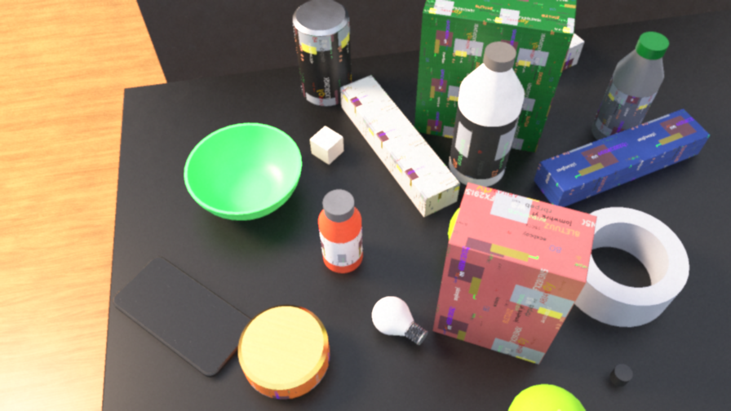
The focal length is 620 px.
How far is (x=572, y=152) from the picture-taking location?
2.340 ft

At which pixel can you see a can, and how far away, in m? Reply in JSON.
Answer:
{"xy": [323, 50], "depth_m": 0.730}

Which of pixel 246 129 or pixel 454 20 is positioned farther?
pixel 246 129

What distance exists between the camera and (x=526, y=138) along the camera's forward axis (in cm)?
74.3

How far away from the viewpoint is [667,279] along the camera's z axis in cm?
60.3

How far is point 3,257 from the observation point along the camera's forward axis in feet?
4.621

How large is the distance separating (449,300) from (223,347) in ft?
0.745

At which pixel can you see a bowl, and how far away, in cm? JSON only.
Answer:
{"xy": [243, 171], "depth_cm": 74.4}

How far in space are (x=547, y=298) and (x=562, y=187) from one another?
8.45 inches

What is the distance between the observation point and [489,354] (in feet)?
2.009

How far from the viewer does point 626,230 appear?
652mm

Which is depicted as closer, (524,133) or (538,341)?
(538,341)

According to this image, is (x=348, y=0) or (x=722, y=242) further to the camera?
(x=348, y=0)

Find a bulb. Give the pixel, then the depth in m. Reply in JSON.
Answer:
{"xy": [396, 320], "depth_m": 0.599}

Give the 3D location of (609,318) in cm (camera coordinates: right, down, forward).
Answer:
(24.3, 11.2, 62.0)

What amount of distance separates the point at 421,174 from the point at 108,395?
0.390 m

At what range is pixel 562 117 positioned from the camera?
2.600ft

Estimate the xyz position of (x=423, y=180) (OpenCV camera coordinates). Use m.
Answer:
(0.065, -0.028, 0.692)

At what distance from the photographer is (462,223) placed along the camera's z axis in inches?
19.71

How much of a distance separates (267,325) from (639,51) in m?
0.483
